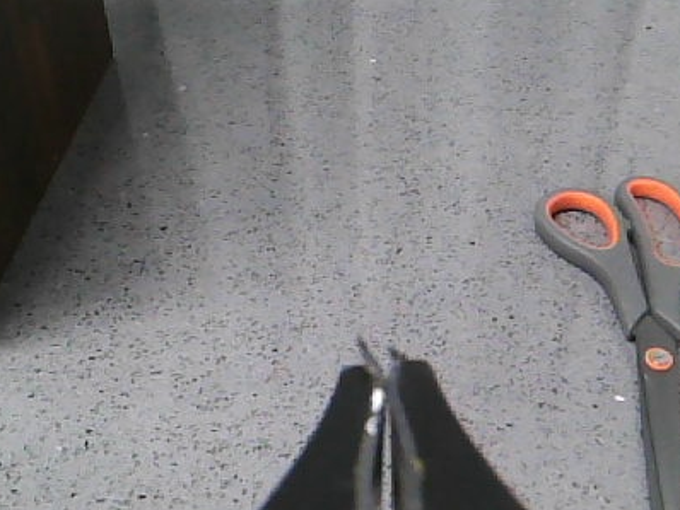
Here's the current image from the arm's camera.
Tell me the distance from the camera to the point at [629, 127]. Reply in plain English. Approximately 0.460 m.
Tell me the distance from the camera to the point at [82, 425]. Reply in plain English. Approximately 0.321 m.
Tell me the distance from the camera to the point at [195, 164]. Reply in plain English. Approximately 0.442 m.
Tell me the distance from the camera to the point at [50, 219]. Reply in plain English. Approximately 0.409 m.
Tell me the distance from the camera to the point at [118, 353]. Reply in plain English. Approximately 0.347 m.
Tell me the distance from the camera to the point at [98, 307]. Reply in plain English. Approximately 0.365 m.
